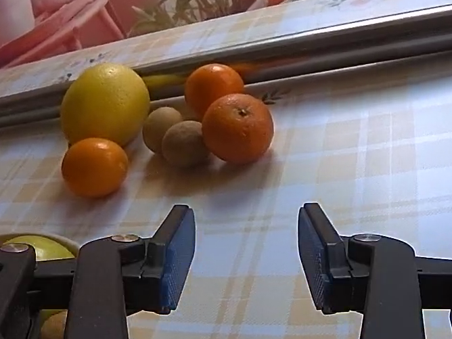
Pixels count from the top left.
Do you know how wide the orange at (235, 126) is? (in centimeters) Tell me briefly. The orange at (235, 126) has a width of 3.7 cm.
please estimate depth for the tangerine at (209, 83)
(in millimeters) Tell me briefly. The tangerine at (209, 83) has a depth from the camera of 304 mm.
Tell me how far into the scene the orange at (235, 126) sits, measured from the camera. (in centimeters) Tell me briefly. In this image, the depth of the orange at (235, 126) is roughly 25.6 cm.
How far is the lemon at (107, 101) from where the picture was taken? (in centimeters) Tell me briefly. In camera coordinates, the lemon at (107, 101) has a depth of 30.6 cm.
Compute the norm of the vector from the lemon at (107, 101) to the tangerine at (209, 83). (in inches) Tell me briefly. A string stretched from the lemon at (107, 101) to the tangerine at (209, 83) would measure 2.5 in.
